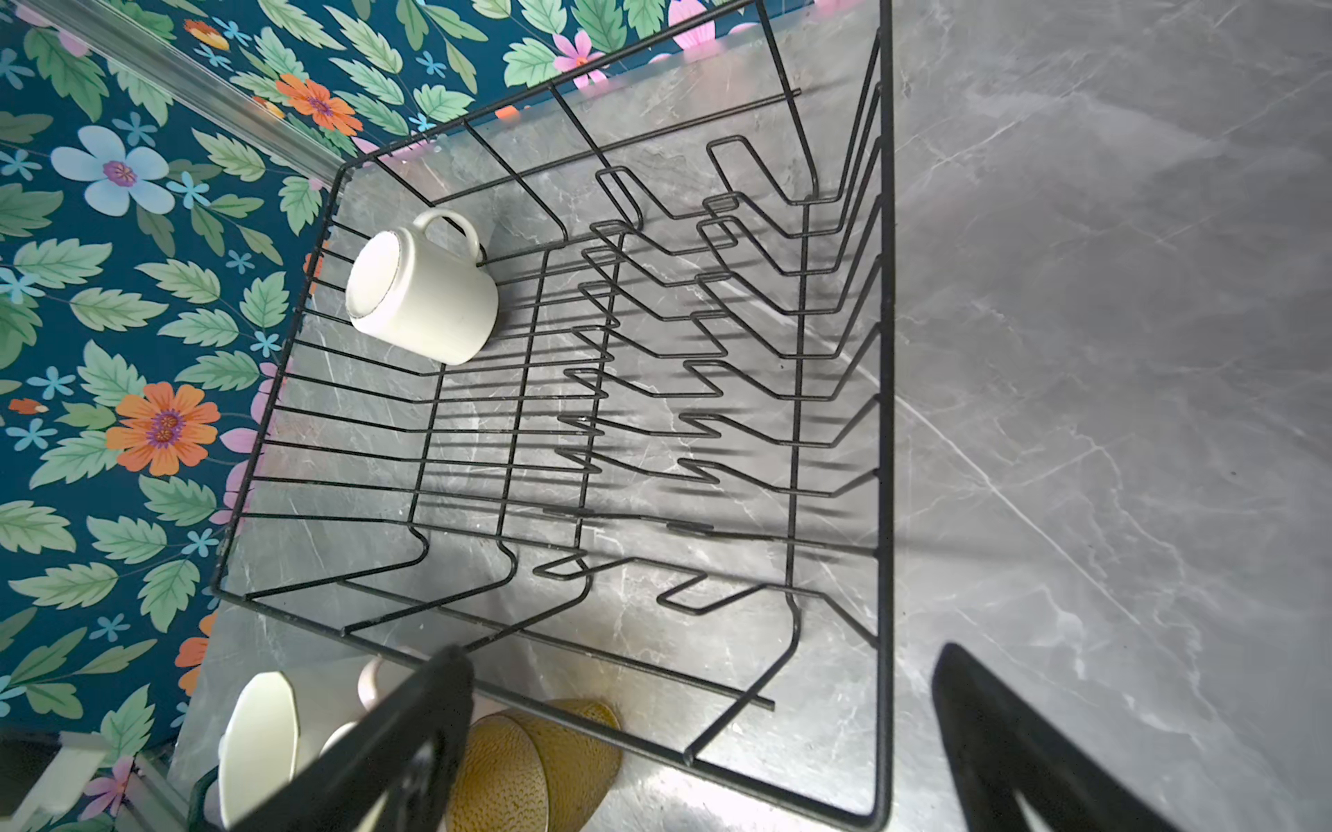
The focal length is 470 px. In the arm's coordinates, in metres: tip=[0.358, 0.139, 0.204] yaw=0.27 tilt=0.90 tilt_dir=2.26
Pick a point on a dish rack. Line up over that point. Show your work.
Dish rack: pixel (612, 498)
Spot straight below the gripper: (846, 614)
Gap right in the image ≈ -0.156 m
Gap up in the image ≈ 0.068 m
Image right, in the arm's axes = (cos(yaw), sin(yaw)) = (cos(0.27), sin(0.27)) = (0.964, 0.267)
Image up, in the arm's axes = (-sin(yaw), cos(yaw)) = (-0.267, 0.964)
Move = gap right · image right + gap up · image up = -0.156 · (0.964, 0.267) + 0.068 · (-0.267, 0.964) = (-0.169, 0.024) m
New position = tip + move = (0.358, 0.139) + (-0.169, 0.024) = (0.189, 0.163) m
Distance to move = √((-0.169)² + 0.024²) = 0.171 m
Lined up already (within 0.02 m)? 0.171 ≥ 0.02, so no
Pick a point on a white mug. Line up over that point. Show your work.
White mug: pixel (423, 299)
Spot straight below the gripper: (846, 614)
Gap right in the image ≈ -0.272 m
Gap up in the image ≈ 0.201 m
Image right, in the arm's axes = (cos(yaw), sin(yaw)) = (cos(0.27), sin(0.27)) = (0.964, 0.267)
Image up, in the arm's axes = (-sin(yaw), cos(yaw)) = (-0.267, 0.964)
Move = gap right · image right + gap up · image up = -0.272 · (0.964, 0.267) + 0.201 · (-0.267, 0.964) = (-0.316, 0.121) m
New position = tip + move = (0.358, 0.139) + (-0.316, 0.121) = (0.042, 0.260) m
Distance to move = √((-0.316)² + 0.121²) = 0.338 m
Lined up already (within 0.02 m)? 0.338 ≥ 0.02, so no
